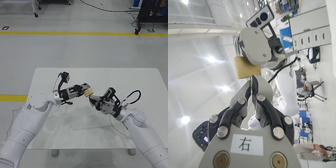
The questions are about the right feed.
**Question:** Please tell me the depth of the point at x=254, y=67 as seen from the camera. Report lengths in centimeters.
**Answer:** roughly 14.4 cm

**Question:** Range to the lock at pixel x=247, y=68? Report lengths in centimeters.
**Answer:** roughly 13.6 cm

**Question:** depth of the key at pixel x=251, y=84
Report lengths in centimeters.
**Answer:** roughly 12.7 cm

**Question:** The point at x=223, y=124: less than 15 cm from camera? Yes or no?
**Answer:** yes

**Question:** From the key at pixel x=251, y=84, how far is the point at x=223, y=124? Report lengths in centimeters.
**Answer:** roughly 7.4 cm

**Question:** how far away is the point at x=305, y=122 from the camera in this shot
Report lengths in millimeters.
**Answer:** roughly 4323 mm

